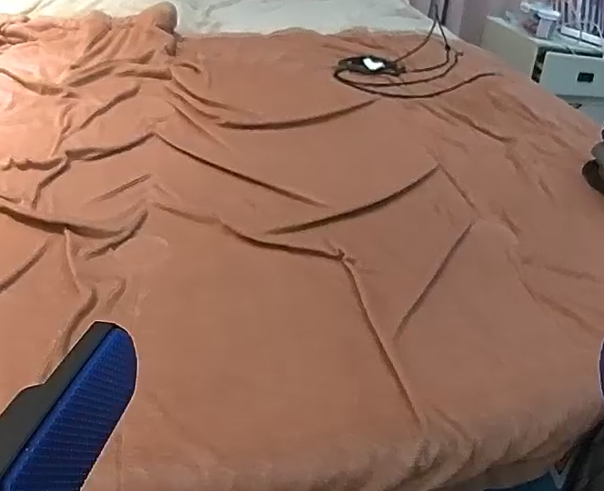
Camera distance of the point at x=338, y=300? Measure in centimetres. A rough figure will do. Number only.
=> 49
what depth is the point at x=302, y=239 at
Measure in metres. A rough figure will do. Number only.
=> 0.57
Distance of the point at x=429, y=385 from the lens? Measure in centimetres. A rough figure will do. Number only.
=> 42
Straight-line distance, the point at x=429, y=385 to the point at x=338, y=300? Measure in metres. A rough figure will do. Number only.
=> 0.12
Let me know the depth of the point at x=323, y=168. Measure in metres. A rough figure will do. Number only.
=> 0.71
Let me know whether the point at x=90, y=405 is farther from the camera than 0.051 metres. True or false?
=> True
